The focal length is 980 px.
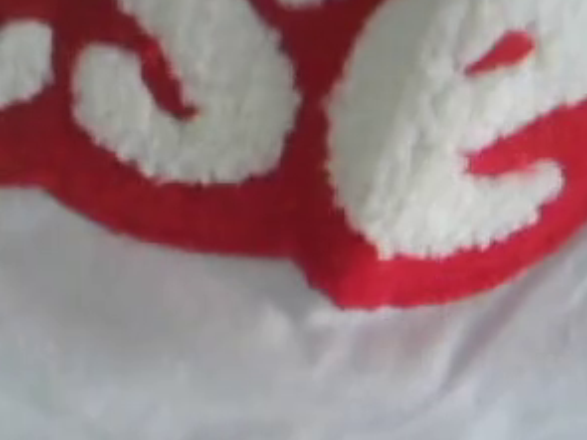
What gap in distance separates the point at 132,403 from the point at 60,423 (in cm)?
1.2

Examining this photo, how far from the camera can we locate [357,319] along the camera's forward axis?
6.36 inches

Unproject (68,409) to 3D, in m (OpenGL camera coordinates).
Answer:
(-0.037, -0.031, -0.159)

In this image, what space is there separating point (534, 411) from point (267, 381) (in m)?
0.05

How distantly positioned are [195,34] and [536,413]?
0.281ft

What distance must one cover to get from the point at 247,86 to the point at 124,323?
0.140ft

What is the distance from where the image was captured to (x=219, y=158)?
0.15 meters

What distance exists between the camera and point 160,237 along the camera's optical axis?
0.507 feet

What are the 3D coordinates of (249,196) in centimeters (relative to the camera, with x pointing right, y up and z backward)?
(-0.7, 0.4, -15.4)

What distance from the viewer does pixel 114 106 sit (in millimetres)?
149

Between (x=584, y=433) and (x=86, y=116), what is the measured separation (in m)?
0.10

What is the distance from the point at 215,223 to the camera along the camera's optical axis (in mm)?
154

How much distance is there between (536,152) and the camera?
156 millimetres

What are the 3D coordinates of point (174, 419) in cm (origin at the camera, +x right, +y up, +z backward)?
(-2.0, -3.3, -16.2)

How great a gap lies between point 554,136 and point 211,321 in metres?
0.06

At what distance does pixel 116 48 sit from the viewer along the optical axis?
147 millimetres

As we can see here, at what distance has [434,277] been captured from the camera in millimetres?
159

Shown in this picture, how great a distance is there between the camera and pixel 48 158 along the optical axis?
15.0cm
